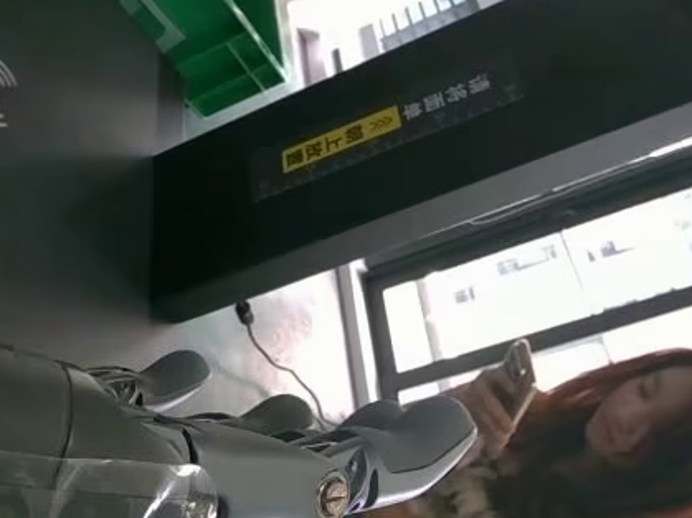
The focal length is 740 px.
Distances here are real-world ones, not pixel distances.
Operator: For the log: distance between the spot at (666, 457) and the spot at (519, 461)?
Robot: About 14.9 cm.
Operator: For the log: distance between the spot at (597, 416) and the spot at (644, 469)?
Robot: About 7.0 cm.
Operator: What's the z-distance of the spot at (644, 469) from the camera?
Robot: Roughly 79.1 cm from the viewpoint.
